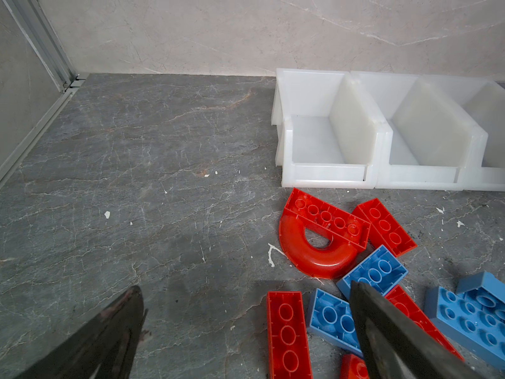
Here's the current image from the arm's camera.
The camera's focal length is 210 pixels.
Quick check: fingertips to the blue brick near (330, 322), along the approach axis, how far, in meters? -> The blue brick near (330, 322): 0.051 meters.
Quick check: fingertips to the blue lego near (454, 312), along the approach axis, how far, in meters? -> The blue lego near (454, 312): 0.062 meters.
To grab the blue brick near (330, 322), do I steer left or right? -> I'm going with right.
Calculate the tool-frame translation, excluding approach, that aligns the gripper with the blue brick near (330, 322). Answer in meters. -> Shift 0.072 meters to the right and 0.101 meters down.
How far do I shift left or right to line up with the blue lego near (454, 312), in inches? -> Around 7.6 inches to the right.
